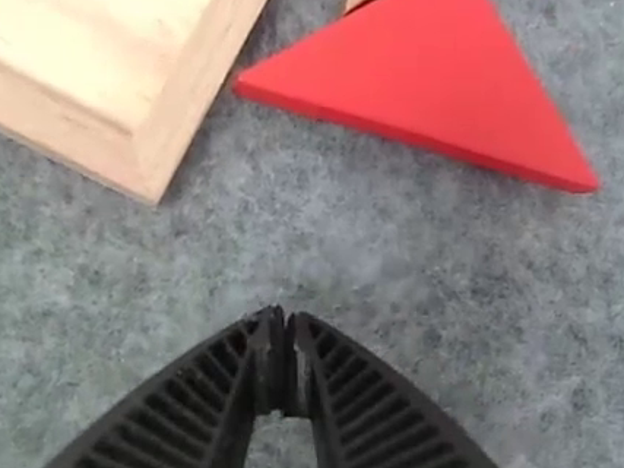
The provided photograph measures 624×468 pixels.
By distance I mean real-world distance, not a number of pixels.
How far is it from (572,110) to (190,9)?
10.4 centimetres

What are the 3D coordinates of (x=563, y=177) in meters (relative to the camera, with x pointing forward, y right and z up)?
(0.165, 0.064, 0.014)

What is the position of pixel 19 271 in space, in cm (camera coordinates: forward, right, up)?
(13.6, -5.9, -0.8)

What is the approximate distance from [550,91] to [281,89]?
0.078m

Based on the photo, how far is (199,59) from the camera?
0.143 m

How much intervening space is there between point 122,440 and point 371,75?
97mm

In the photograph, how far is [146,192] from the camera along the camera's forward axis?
0.437 ft

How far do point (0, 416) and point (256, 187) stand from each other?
7.0 centimetres

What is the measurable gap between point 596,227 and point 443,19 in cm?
7.1

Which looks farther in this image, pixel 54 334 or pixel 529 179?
pixel 529 179

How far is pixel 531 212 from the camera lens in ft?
0.566

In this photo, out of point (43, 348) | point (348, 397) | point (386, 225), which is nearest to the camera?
point (348, 397)

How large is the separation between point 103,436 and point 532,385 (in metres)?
0.114

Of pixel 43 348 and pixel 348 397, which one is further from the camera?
pixel 43 348

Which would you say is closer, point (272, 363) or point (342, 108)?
point (272, 363)

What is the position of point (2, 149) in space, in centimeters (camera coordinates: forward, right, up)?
(13.7, -6.3, 1.7)

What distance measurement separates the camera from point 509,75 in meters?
0.164

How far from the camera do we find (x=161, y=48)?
14.4 cm

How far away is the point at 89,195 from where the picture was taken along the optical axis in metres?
0.141

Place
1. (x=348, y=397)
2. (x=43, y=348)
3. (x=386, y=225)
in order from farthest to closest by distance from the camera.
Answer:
(x=386, y=225) → (x=43, y=348) → (x=348, y=397)

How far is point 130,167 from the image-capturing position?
0.133 metres

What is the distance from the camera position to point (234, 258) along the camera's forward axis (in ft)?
0.489

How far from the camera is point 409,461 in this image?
0.299 ft
